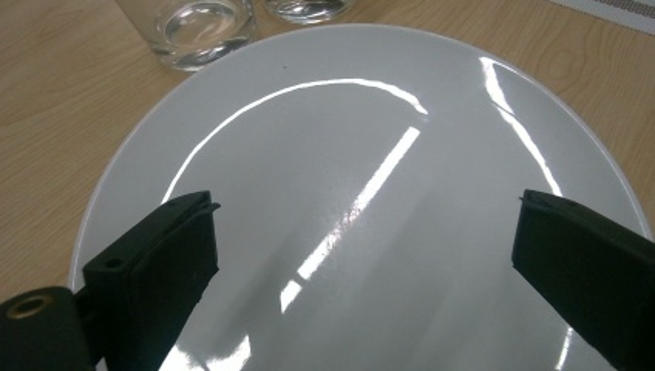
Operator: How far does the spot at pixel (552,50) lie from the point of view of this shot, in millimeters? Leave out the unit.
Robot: 187
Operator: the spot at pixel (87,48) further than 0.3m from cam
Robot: No
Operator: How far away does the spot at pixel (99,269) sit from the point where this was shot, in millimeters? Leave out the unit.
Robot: 57
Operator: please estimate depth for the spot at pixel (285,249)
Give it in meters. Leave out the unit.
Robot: 0.136
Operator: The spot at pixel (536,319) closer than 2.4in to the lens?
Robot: No
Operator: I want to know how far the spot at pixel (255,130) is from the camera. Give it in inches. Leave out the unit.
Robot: 6.3
